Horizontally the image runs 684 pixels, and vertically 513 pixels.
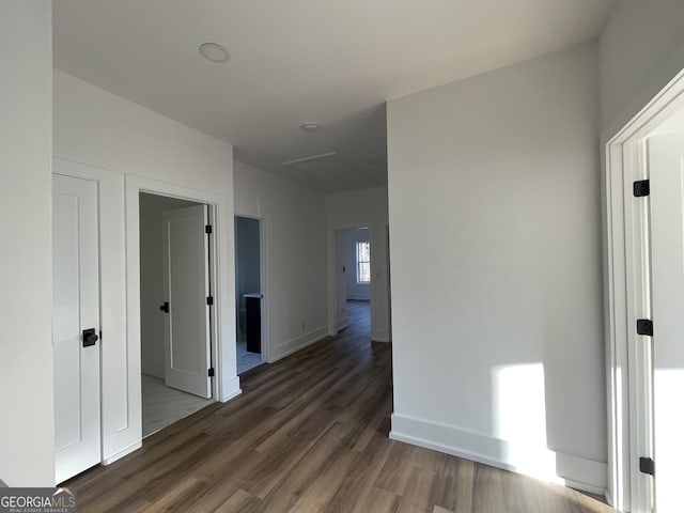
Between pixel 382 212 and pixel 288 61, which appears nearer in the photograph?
pixel 288 61

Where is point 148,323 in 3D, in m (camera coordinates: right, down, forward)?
(-2.49, 0.86, 3.78)

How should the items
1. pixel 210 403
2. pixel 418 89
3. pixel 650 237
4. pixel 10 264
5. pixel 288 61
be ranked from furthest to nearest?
1. pixel 210 403
2. pixel 418 89
3. pixel 288 61
4. pixel 650 237
5. pixel 10 264

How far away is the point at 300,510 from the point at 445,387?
1.20 m

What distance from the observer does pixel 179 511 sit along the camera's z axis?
1.68 m

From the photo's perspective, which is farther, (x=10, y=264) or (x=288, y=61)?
(x=288, y=61)

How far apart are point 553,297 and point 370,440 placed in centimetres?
169

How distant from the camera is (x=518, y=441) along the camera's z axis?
1.94 meters

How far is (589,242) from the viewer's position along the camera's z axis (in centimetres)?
177

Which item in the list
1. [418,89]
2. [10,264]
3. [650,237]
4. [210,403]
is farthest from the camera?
[210,403]

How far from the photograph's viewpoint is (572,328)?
1.81 metres

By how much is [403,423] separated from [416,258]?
1294 mm

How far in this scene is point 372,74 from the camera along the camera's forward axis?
203 cm

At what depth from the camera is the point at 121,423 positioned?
2.23m

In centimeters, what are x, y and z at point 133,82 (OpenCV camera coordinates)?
(-147, -122, 208)

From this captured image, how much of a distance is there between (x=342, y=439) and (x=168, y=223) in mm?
2866

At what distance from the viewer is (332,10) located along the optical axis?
150 centimetres

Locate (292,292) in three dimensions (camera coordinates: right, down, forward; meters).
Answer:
(-0.80, 0.57, 4.72)

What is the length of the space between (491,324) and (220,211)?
106 inches

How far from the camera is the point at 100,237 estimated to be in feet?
7.01

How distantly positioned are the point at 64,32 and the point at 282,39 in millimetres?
1181

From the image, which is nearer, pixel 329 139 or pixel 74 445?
pixel 74 445

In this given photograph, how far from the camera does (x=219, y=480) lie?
75.5 inches
